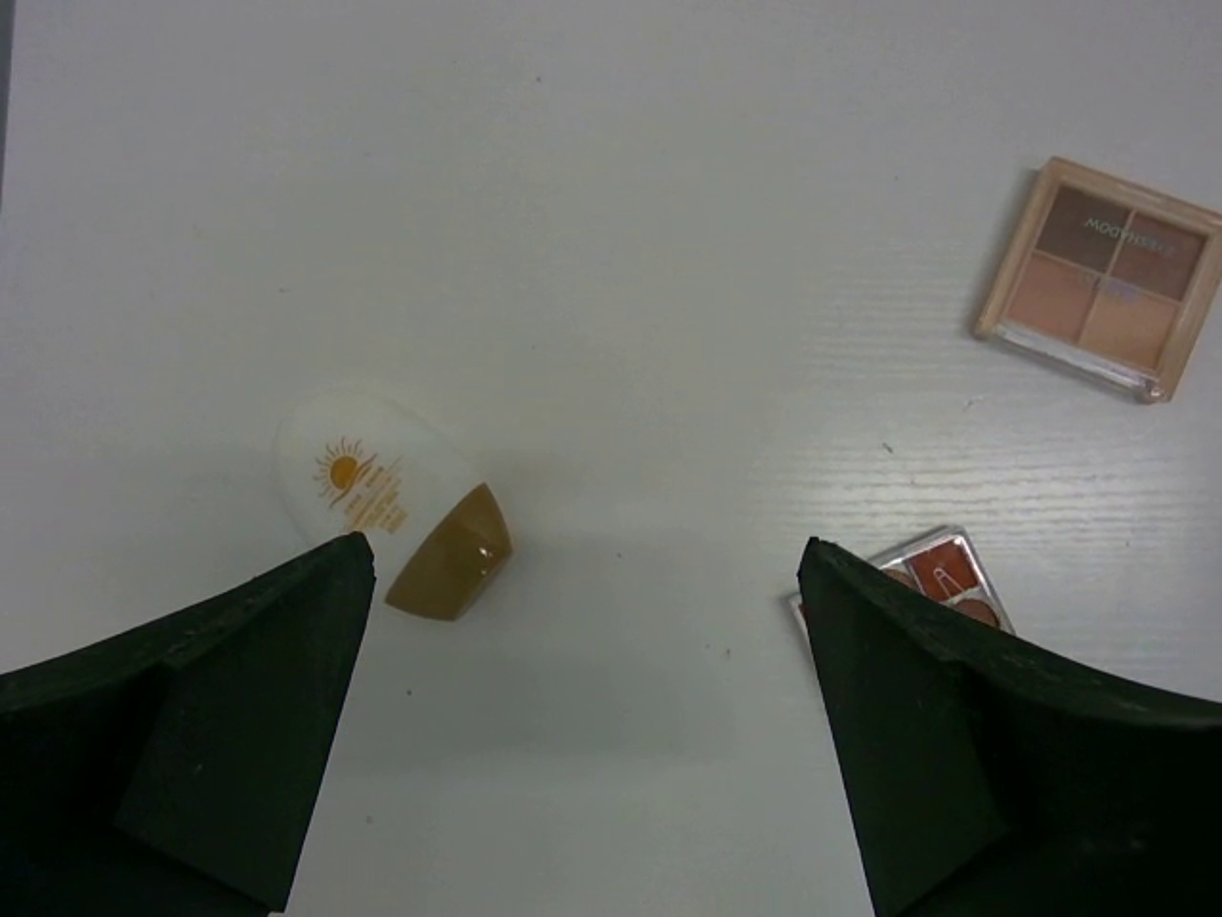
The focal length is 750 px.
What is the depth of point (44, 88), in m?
0.314
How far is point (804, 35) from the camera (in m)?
0.282
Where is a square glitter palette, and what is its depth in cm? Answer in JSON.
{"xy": [1110, 276], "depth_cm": 25.9}
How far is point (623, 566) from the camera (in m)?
0.274
